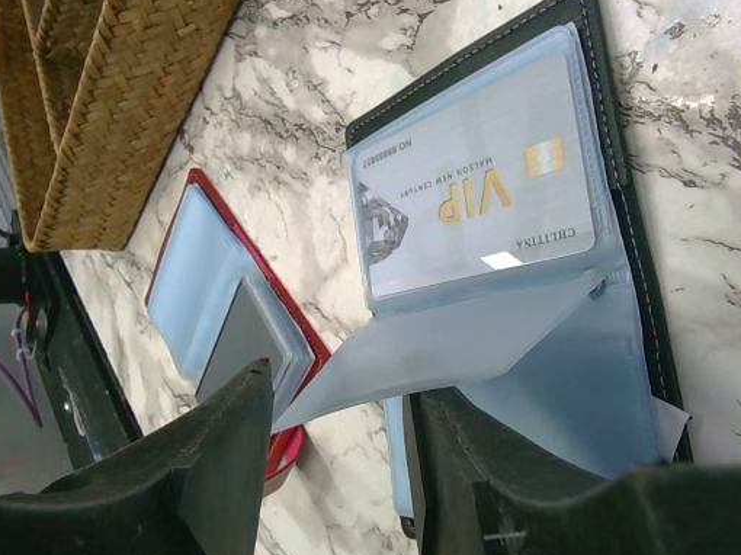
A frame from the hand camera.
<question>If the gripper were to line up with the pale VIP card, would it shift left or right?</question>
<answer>Right</answer>
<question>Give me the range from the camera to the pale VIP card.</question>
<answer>17.2 centimetres</answer>
